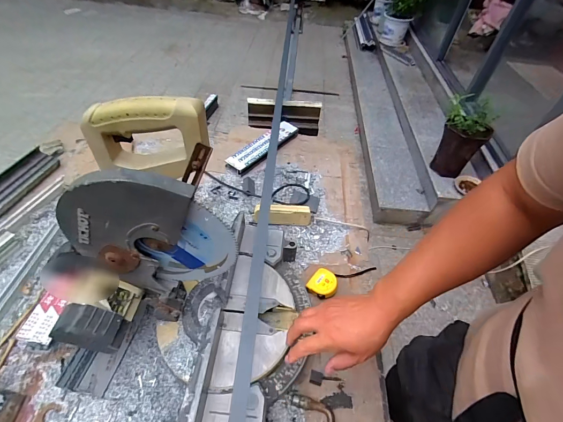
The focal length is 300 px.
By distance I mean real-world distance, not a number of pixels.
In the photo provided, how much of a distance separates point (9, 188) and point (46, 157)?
154 millimetres

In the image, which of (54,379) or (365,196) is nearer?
(54,379)

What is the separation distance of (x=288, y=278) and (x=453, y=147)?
1.378 meters

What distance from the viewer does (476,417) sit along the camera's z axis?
33.8 centimetres

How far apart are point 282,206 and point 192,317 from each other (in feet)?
1.301

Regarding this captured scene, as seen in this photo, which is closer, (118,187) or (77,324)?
(118,187)

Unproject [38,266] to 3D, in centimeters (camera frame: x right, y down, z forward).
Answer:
(-60.3, 13.9, 74.8)

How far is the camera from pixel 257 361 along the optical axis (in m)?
0.573

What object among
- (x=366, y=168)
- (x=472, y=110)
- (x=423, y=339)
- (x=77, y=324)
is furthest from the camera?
(x=366, y=168)

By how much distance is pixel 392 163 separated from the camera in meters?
1.992

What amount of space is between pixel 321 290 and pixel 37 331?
0.603 meters

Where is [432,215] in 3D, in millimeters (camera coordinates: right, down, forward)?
(865, 26, 1734)

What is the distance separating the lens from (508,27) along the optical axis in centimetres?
179.9

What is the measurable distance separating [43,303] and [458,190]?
183.9 centimetres

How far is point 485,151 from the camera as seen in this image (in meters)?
1.689

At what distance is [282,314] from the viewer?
66.1 cm

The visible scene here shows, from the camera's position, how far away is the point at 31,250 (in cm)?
78.6

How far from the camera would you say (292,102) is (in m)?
1.238

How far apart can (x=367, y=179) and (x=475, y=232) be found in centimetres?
171.1

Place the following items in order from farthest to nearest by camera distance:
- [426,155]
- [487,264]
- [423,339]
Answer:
[426,155], [423,339], [487,264]

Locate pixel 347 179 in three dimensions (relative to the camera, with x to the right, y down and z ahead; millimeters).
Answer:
(232, -110, 1053)

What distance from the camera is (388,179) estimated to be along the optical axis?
187.8 cm

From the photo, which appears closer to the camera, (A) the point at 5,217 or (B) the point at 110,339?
(B) the point at 110,339
